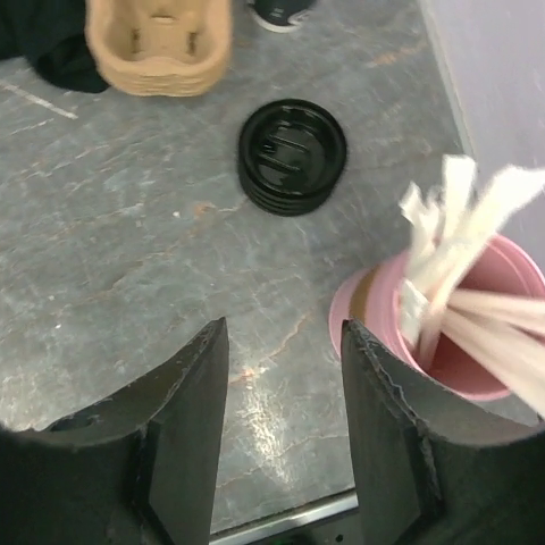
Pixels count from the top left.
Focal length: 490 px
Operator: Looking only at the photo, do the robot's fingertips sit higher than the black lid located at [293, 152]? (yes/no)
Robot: No.
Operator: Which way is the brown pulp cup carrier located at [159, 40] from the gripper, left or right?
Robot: Left.
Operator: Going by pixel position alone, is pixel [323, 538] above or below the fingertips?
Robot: Pixel [323, 538] appears below the fingertips in the frame.
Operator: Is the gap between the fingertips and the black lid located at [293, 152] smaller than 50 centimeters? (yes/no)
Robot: Yes.
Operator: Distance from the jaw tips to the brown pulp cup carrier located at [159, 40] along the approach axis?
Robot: Looks like 0.327 meters.
